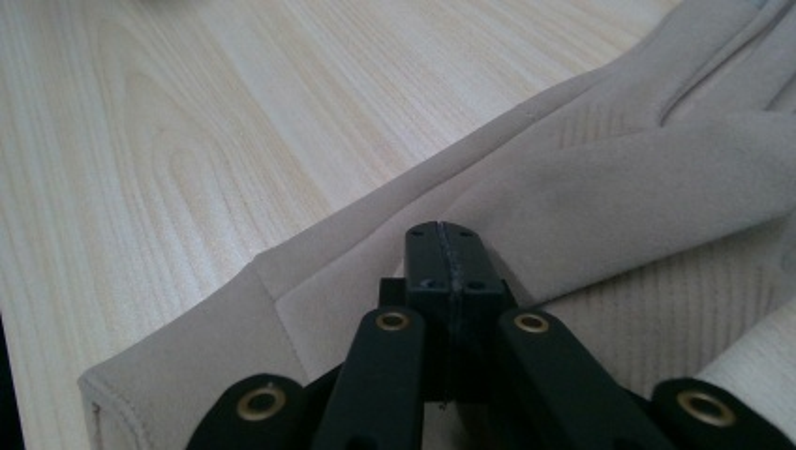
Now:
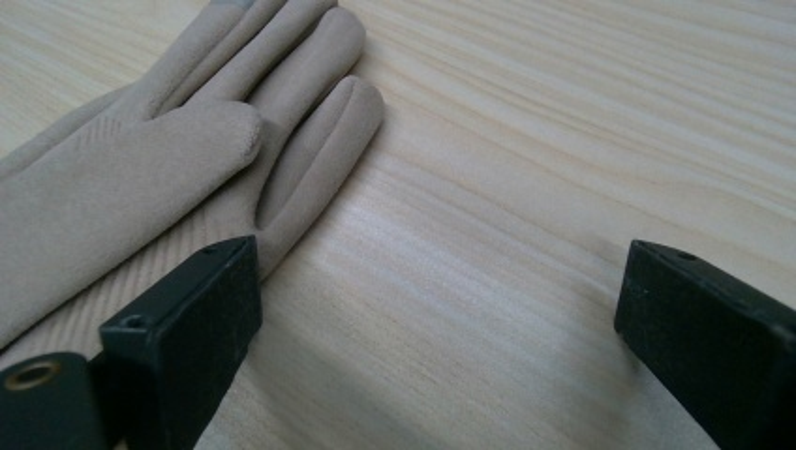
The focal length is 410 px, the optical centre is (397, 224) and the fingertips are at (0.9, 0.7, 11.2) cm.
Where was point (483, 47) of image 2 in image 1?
out of view
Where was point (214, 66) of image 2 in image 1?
[713, 68]
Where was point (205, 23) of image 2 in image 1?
[717, 21]
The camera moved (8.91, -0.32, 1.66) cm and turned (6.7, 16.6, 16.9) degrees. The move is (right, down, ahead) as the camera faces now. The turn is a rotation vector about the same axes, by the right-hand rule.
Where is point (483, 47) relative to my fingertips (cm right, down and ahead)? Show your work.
Match in image 1: out of view, so can't triangulate
Estimated depth ≈ 14.9 cm
Right of the camera = (x − centre x) × depth ÷ focal length = (483 − 397) × 14.9 ÷ 410 = 3.1 cm
Down from the camera = (y − centre y) × depth ÷ focal length = (47 − 224) × 14.9 ÷ 410 = -6.4 cm
From the fingertips = (right, down, depth) − fingertips = (3.1, -6.4, 14.9) − (0.9, 0.7, 11.2) = (2.2, -7.1, 3.7) cm
Between the fingers? no
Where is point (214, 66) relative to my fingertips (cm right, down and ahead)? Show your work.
Match in image 1: (713, 68)
Lens distortion: small
Corrected for the turn = (713, 68) rotated by (-6.7, -16.6, -16.9) degrees = (508, 84)
Shift in x = 508 − 214 = 294 px
Pixels from centre = 508 − 397 = 111 px
Depth = (focal length × move right − pixels from centre × move ahead) ÷ shift = (410 × 8.91 − 111 × 1.66) ÷ 294 = (3653.1 − 184.26) ÷ 294 = 3468.84 ÷ 294 = 11.8 cm
Right of the camera = (x − centre x) × depth ÷ focal length = (214 − 397) × 11.8 ÷ 410 = -5.3 cm
Down from the camera = (y − centre y) × depth ÷ focal length = (66 − 224) × 11.8 ÷ 410 = -4.5 cm
From the fingertips = (right, down, depth) − fingertips = (-5.3, -4.5, 11.8) − (0.9, 0.7, 11.2) = (-6.2, -5.2, 0.6) cm
Between the fingers? no
